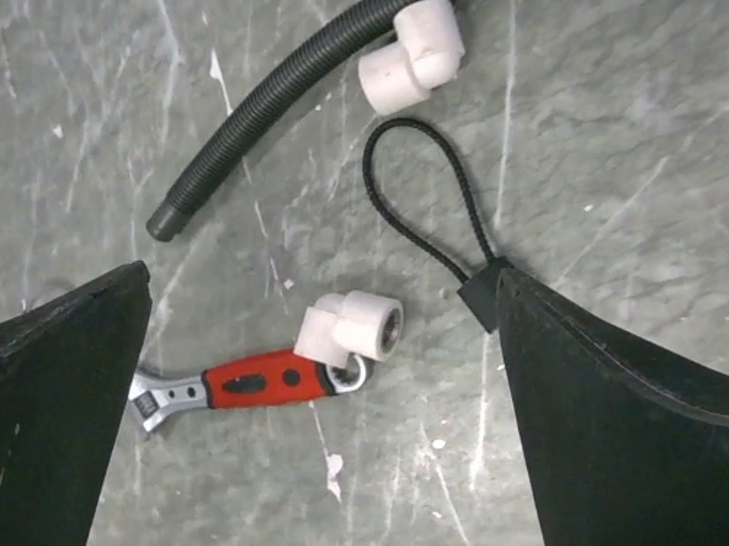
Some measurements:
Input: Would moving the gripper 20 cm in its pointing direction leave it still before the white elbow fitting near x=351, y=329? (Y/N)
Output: N.
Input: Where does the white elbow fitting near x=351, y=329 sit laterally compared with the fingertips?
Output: Right: 0.010 m.
